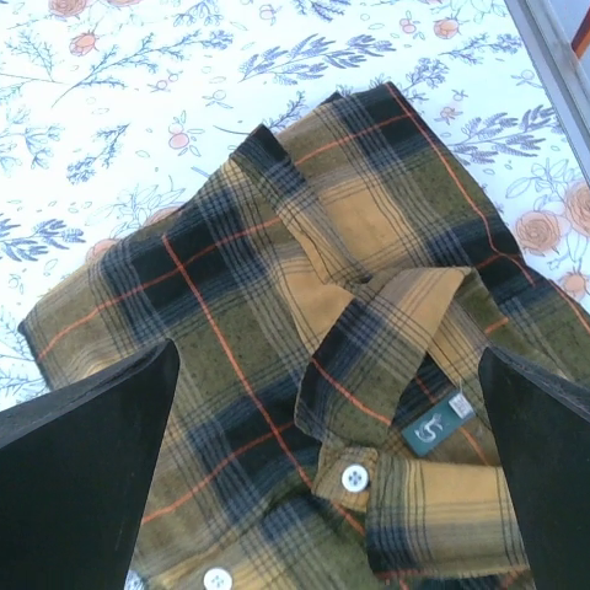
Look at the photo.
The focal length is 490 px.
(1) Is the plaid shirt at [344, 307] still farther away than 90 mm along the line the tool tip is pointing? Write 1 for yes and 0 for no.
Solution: 0
